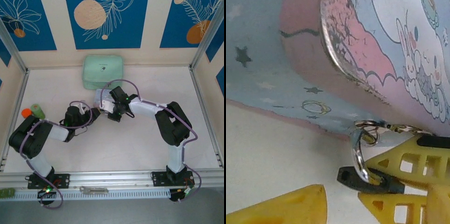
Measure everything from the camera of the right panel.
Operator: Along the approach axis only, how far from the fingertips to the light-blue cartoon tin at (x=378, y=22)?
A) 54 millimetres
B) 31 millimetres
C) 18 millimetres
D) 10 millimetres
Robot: B
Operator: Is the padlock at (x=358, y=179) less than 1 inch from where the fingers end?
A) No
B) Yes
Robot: A
